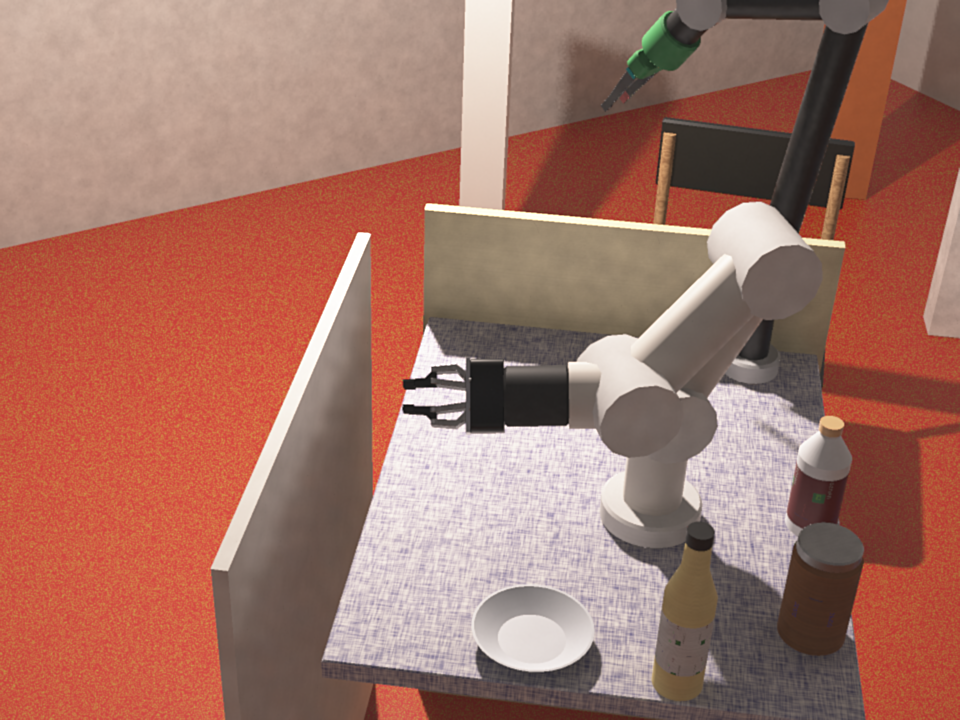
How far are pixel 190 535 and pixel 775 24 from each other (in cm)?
342.1

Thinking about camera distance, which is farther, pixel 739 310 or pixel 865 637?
pixel 865 637

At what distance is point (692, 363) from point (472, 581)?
0.40m

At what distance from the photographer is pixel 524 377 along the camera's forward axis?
5.379ft

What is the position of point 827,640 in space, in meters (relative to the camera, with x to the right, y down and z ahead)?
(0.413, 0.334, 1.650)

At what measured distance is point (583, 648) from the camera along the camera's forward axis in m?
1.64

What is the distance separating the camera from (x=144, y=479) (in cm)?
330.7

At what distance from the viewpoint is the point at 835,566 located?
1.59 metres

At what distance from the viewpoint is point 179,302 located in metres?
3.99

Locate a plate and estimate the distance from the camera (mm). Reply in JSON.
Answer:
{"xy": [532, 628], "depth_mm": 1687}

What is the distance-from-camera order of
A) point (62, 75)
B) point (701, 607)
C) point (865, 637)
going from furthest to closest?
point (62, 75)
point (865, 637)
point (701, 607)

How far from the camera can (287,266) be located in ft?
13.74

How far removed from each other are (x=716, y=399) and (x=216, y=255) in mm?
2440

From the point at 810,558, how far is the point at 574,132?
365.3cm

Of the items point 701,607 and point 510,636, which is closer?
point 701,607

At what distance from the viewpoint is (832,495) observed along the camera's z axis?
181.0 centimetres

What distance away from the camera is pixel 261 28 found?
4318 mm

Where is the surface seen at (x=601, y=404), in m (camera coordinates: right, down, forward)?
(0.141, 0.052, 1.608)
